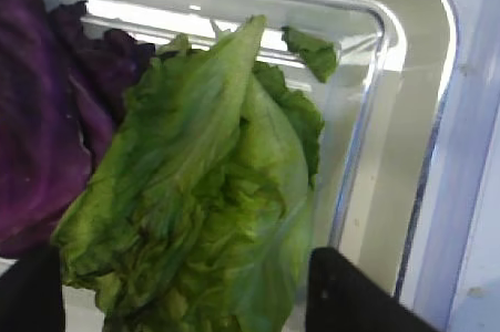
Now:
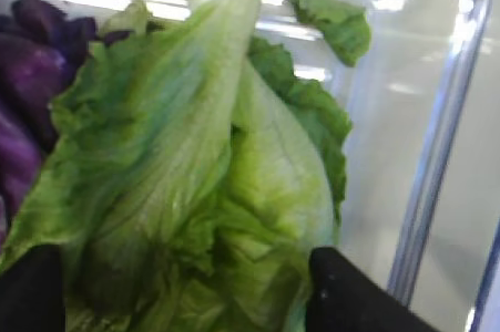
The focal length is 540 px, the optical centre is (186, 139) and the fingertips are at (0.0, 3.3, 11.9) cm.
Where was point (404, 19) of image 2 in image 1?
[357, 51]
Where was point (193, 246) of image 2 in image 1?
[213, 188]
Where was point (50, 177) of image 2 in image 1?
[120, 138]
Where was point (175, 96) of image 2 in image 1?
[203, 96]
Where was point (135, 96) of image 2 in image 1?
[178, 95]
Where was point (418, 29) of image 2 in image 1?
[367, 58]
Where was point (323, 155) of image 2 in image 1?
[302, 141]
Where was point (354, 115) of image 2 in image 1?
[326, 116]
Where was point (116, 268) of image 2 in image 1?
[159, 208]
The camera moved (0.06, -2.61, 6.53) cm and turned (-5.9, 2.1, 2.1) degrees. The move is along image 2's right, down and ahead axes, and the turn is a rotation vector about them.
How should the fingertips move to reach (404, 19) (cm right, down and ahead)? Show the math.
Match in image 1: (357, 51)
Lens distortion: small
Corrected for the turn = (357, 51) rotated by (5.9, -2.1, -2.1) degrees = (335, -12)
Disparity in x = 335 − 404 = -69 px
Pixels from centre = 335 − 186 = 149 px
Depth = (focal length × move right − pixels from centre × move ahead) ÷ disparity = (540 × 0.06 − 149 × 6.53) ÷ (-69) = (32.4 − 972.97) ÷ (-69) = -940.57 ÷ (-69) = 13.6 cm
Right of the camera = (x − centre x) × depth ÷ focal length = (404 − 186) × 13.6 ÷ 540 = 5.5 cm
Down from the camera = (y − centre y) × depth ÷ focal length = (19 − 139) × 13.6 ÷ 540 = -3.0 cm
Offset = (right, down, depth) − fingertips = (5.5, -3.0, 13.6) − (0.0, 3.3, 11.9) = (5.5, -6.3, 1.7) cm
Would the fingertips close on that exact spot? no
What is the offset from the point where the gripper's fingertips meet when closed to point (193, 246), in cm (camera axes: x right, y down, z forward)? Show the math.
Match in image 1: (213, 188)
Lens distortion: small
Corrected for the turn = (213, 188) rotated by (5.9, -2.1, -2.1) degrees = (194, 132)
Disparity in y = 132 − 246 = -114 px
Pixels from centre = 132 − 139 = -7 px
Depth = (focal length × move down − pixels from centre × move ahead) ÷ disparity = (540 × (-2.61) − (-7) × 6.53) ÷ (-114) = (-1409.4 − (-45.71)) ÷ (-114) = -1363.69 ÷ (-114) = 12.0 cm
Right of the camera = (x − centre x) × depth ÷ focal length = (193 − 186) × 12.0 ÷ 540 = 0.2 cm
Down from the camera = (y − centre y) × depth ÷ focal length = (246 − 139) × 12.0 ÷ 540 = 2.4 cm
Offset = (right, down, depth) − fingertips = (0.2, 2.4, 12.0) − (0.0, 3.3, 11.9) = (0.2, -0.9, 0.1) cm
Would the fingertips close on that exact spot? yes
